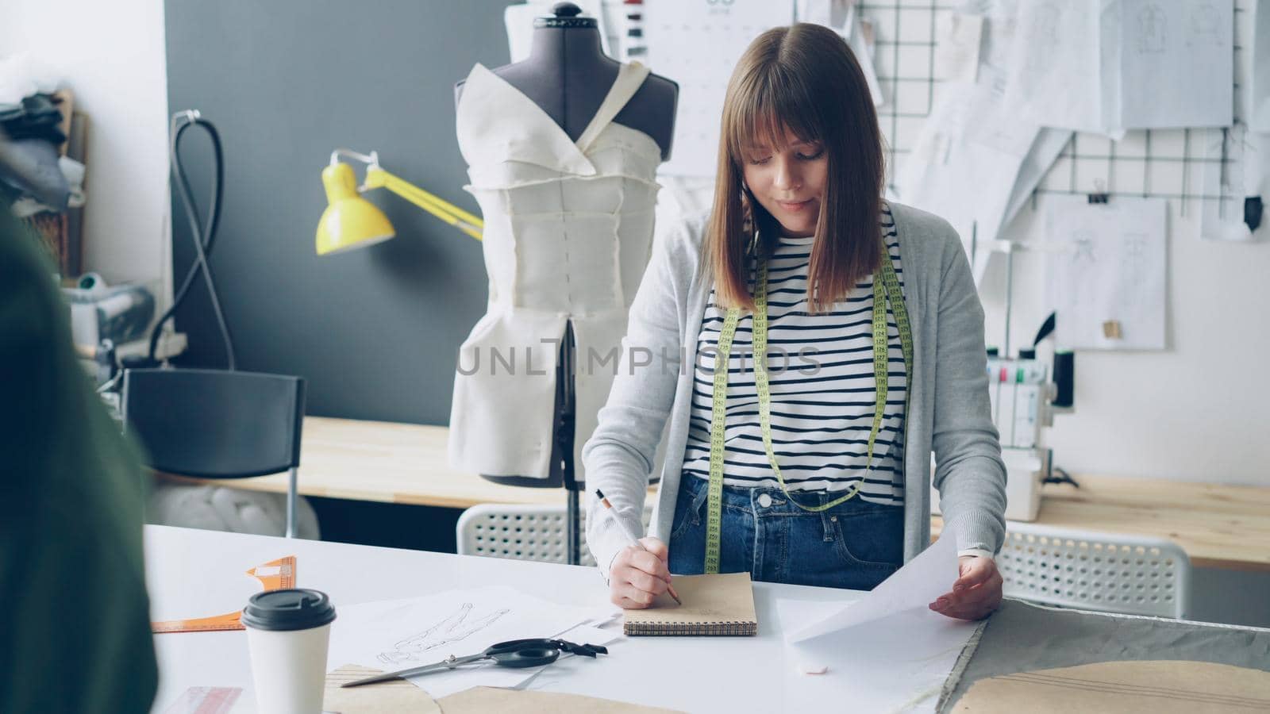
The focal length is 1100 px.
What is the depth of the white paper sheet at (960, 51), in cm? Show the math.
Edges: (964, 12), (956, 81)
True size across the view ~ 17.0 cm
Size in the image = sqrt((964 - 956)**2 + (81 - 12)**2) = 69 px
Distance = focal length * true size / size in the image = 1100 * 17.0 / 69 = 271.0 cm
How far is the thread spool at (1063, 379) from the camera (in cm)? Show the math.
Edges: (1064, 350), (1062, 409)
True size across the view ~ 13.4 cm
Size in the image = sqrt((1064 - 1062)**2 + (409 - 350)**2) = 59 px
Distance = focal length * true size / size in the image = 1100 * 13.4 / 59 = 249.8 cm
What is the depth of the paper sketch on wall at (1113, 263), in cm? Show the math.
Edges: (1112, 198), (1112, 350)
True size across the view ~ 36.9 cm
Size in the image = 350 - 198 = 152 px
Distance = focal length * true size / size in the image = 1100 * 36.9 / 152 = 267.0 cm
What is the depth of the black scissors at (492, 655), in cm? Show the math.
Edges: (348, 682), (607, 653)
True size across the view ~ 24.9 cm
Size in the image = sqrt((607 - 348)**2 + (682 - 653)**2) = 261 px
Distance = focal length * true size / size in the image = 1100 * 24.9 / 261 = 104.9 cm
